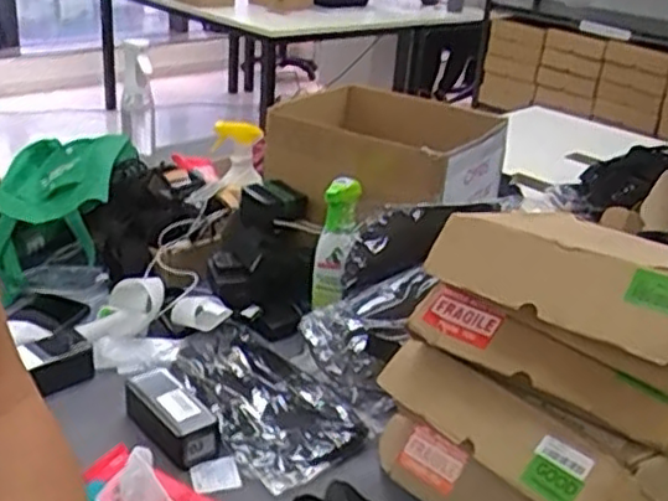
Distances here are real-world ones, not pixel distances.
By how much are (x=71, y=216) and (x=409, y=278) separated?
1.749 feet

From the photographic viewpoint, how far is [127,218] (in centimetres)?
124.4

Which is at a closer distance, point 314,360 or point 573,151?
point 314,360

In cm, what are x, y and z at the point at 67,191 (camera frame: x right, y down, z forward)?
(-41.5, -9.2, 124.1)

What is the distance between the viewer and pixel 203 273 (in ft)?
3.728

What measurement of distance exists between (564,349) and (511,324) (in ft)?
0.206

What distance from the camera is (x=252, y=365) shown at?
3.313ft

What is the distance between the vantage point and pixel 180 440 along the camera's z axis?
84.8 cm

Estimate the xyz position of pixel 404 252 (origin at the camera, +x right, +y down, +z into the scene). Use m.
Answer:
(0.098, 0.003, 1.107)

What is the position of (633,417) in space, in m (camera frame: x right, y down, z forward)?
(0.248, 0.138, 0.659)

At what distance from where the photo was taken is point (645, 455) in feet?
2.168

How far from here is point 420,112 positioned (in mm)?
1281

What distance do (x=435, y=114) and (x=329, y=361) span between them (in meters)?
0.490

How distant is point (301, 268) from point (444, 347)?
1.350 feet

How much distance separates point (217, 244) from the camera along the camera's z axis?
1155 millimetres

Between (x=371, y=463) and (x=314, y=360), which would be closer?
(x=371, y=463)

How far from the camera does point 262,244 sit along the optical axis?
1.107m

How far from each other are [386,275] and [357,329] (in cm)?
11.8

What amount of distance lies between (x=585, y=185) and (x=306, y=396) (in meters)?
0.931

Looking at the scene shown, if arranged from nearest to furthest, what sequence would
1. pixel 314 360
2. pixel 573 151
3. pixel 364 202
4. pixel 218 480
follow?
pixel 218 480, pixel 314 360, pixel 364 202, pixel 573 151

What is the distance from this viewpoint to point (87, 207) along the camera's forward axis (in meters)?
1.182

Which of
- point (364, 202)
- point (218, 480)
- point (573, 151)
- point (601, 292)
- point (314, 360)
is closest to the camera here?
point (601, 292)

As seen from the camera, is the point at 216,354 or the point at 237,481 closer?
the point at 237,481
